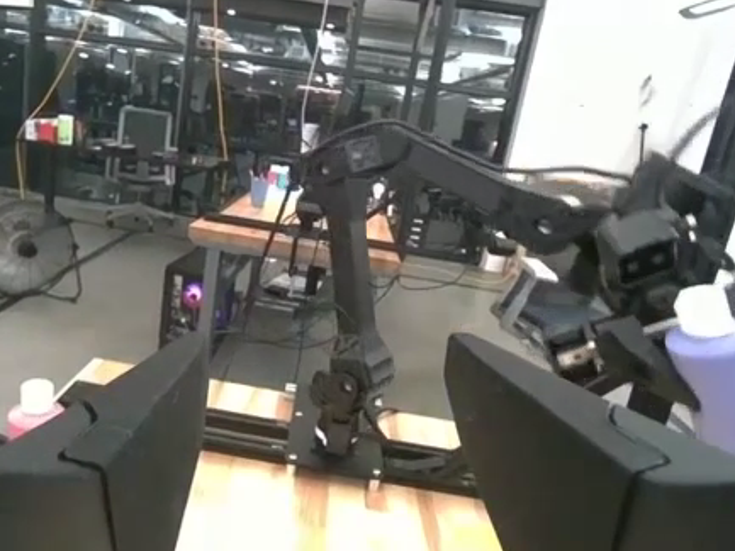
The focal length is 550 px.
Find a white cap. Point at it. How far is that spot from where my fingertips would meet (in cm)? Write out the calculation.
Where the fingertips would meet: pixel (339, 350), depth ≈ 11.0 cm
White cap: pixel (701, 306), depth ≈ 36.3 cm
Forward = object depth − fingertip depth = 36.3 − 11.0 = 25.3 cm
Right of the fingertips ≈ 26.6 cm
Down from the fingertips ≈ 1.5 cm
Total distance = √(forward² + right² + down²) = √(25.3² + 26.6² + 1.5²) = 36.7 cm
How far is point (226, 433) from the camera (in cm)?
74.8
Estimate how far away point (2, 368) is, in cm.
247.0
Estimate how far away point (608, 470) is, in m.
0.063
